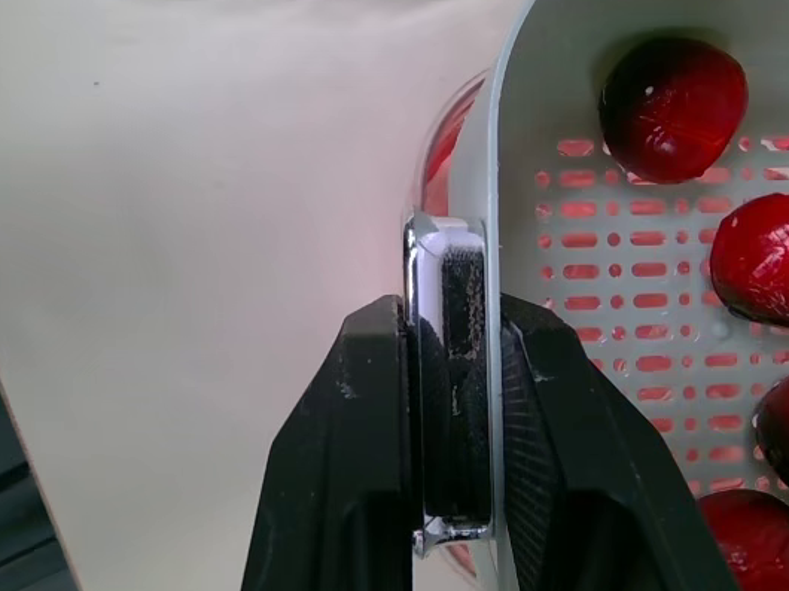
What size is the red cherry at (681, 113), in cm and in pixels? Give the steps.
True span: about 3.2 cm
Edge pixels: (612, 74), (729, 141)
Span in pixels = sqrt((729 - 612)^2 + (141 - 74)^2) = 135 px
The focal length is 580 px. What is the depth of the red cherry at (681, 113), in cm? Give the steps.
Distance = focal length * true span / span in pixels = 580 * 3.2 / 135 = 13.7 cm
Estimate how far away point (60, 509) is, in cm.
20.7
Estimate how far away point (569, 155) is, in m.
0.141
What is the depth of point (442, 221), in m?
0.081
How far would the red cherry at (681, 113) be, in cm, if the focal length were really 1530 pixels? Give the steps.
Distance = focal length * true span / span in pixels = 1530 * 3.2 / 135 = 36.3 cm
